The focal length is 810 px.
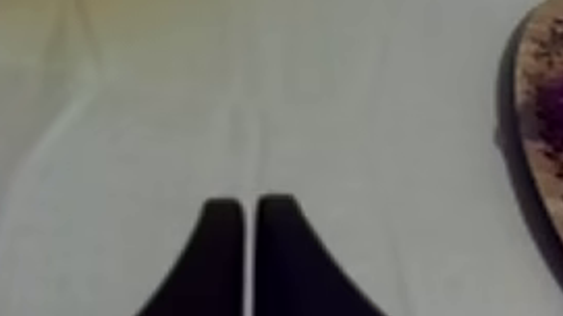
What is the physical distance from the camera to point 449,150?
1.330 ft

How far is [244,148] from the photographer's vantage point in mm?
368

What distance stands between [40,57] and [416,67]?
0.200m

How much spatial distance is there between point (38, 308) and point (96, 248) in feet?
0.119

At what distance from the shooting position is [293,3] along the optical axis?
436mm

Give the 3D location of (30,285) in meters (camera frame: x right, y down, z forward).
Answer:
(-0.096, 0.050, 0.296)

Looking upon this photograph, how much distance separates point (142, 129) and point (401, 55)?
0.158 metres

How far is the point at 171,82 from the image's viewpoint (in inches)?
14.86

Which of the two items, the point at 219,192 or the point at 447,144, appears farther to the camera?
the point at 447,144

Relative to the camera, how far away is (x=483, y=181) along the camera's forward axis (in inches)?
15.71

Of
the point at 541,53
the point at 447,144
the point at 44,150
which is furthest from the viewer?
the point at 541,53

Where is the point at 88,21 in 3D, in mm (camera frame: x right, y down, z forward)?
(-95, -66, 383)

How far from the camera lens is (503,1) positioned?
496 mm

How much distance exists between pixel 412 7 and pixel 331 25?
0.061 metres

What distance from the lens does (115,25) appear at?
0.388 m

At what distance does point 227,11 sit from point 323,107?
0.242 ft

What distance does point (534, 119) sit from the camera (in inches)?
16.49

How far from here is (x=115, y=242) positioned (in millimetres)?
320

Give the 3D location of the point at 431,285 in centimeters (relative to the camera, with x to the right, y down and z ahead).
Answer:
(6.7, 5.7, 35.2)

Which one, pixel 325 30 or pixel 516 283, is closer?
pixel 516 283

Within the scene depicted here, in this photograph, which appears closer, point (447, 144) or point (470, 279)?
point (470, 279)

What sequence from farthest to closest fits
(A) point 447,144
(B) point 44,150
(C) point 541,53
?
(C) point 541,53, (A) point 447,144, (B) point 44,150

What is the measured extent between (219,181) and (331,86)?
3.52 inches
